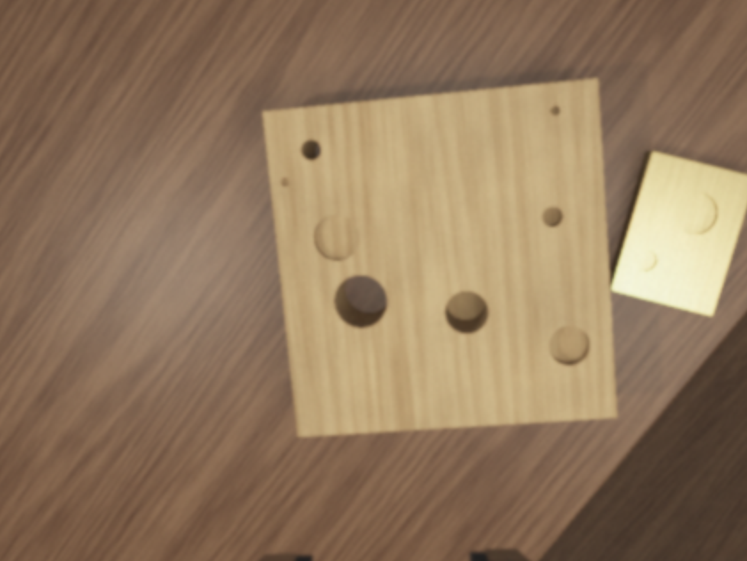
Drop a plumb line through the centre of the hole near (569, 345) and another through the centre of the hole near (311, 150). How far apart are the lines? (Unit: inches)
About 7.2 in

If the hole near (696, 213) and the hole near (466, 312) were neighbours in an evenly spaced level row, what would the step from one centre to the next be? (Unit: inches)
About 5.7 in

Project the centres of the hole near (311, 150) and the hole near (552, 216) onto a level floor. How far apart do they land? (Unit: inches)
About 5.5 in

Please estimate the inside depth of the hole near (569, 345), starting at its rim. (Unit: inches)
About 0.4 in

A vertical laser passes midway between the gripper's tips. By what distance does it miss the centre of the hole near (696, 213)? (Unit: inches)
About 5.9 in

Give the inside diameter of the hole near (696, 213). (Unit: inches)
About 1.0 in

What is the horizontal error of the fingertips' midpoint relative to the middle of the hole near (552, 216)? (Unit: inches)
About 2.6 in

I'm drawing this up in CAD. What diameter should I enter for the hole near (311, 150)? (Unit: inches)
About 0.5 in

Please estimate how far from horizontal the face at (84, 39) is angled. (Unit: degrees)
About 0 deg

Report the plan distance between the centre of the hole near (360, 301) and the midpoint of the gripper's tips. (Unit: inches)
About 2.1 in

